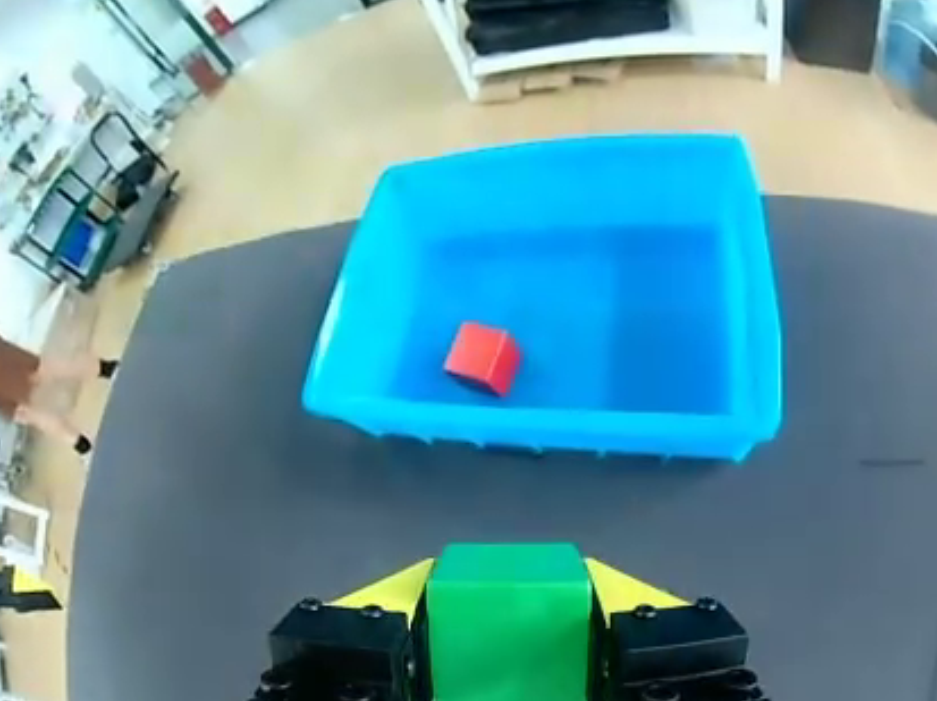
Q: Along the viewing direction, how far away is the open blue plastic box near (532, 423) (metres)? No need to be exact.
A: Around 0.20 metres.
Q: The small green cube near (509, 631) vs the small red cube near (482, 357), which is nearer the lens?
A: Looks like the small green cube.
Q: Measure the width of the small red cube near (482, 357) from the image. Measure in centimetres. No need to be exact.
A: About 4 centimetres across.
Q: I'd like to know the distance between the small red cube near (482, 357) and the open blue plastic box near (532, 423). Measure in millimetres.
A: Somewhere around 74 millimetres.
